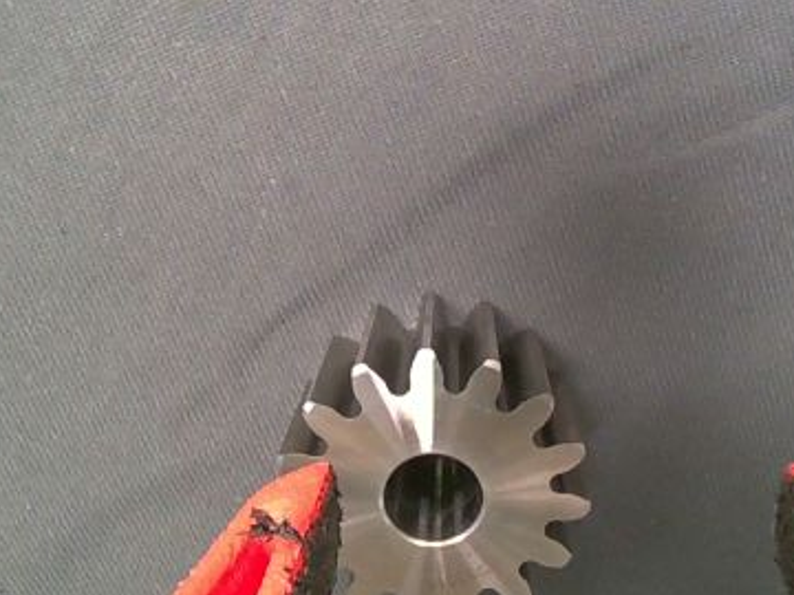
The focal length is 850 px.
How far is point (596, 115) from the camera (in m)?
0.145
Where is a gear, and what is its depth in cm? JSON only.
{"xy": [426, 422], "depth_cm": 13.0}
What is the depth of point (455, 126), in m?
0.145
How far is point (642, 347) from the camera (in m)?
0.158
